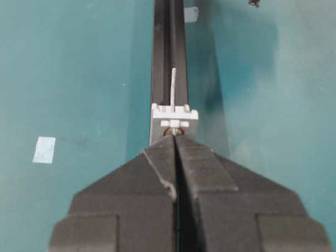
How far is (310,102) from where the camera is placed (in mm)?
264

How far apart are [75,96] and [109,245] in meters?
0.194

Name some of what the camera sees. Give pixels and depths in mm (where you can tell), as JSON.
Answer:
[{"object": "black rail", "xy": [168, 36], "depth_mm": 242}, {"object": "metal fitting", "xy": [173, 120], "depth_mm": 178}, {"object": "wire", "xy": [173, 89]}]

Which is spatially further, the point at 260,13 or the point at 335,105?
the point at 260,13

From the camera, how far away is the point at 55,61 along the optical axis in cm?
26.9

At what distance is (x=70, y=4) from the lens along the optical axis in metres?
0.309

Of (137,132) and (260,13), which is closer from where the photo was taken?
(137,132)

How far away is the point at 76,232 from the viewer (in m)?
0.071

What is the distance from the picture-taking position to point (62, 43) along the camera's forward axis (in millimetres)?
281

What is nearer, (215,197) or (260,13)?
(215,197)

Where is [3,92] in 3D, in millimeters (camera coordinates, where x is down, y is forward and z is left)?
(-21, 249, 104)

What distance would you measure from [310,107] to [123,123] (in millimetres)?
122

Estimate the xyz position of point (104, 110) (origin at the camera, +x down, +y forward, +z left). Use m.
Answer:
(-0.009, 0.246, 0.039)

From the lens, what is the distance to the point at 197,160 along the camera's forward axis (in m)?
0.113

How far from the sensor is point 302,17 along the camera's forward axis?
0.320 m

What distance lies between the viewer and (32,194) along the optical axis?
0.207 meters

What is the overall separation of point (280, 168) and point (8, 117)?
16.5cm

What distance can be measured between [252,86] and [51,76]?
5.31 inches
